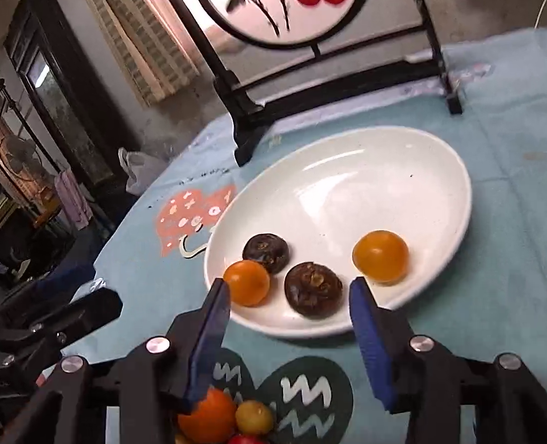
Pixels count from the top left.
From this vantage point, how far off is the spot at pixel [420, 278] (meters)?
0.184 m
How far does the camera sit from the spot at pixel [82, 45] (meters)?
1.237 m
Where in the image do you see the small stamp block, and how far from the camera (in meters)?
Can't see any small stamp block
